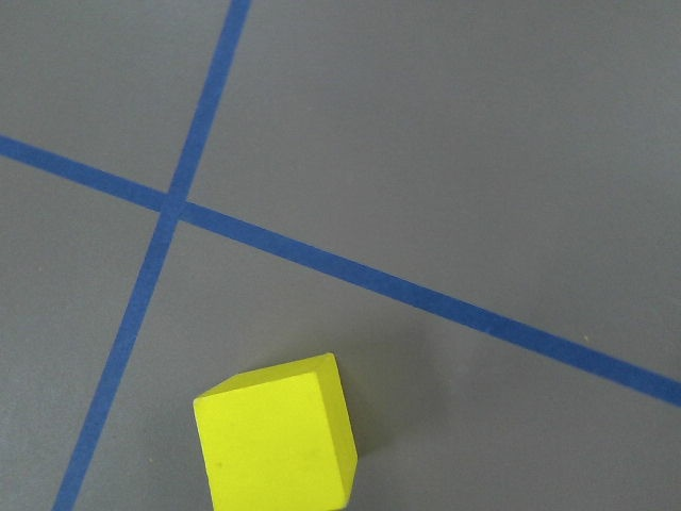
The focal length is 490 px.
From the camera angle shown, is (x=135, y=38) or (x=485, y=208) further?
(x=135, y=38)

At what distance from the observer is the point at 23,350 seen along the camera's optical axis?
0.809 feet

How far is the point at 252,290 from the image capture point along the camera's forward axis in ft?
0.77

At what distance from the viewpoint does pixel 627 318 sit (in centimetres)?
21.7

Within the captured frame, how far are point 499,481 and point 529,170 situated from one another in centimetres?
14.0

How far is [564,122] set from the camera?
222 millimetres

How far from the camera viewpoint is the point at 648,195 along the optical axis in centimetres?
21.7

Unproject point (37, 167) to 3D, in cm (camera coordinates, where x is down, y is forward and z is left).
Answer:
(-4.5, 24.9, 15.3)

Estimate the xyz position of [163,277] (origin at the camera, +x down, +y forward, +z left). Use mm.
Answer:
(10, 241, 86)

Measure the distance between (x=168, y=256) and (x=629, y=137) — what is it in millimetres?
220

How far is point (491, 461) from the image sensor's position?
0.22 m

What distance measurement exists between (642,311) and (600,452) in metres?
0.07

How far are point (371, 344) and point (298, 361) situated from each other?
35mm

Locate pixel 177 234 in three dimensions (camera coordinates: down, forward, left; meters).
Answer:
(-0.011, 0.241, 0.079)

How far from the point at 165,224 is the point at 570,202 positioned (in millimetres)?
190

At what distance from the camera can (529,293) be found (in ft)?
0.73

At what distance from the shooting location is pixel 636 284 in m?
0.22

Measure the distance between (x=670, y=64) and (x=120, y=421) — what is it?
0.30 meters

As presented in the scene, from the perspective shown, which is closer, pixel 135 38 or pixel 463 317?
pixel 463 317

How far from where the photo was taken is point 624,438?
8.46 inches
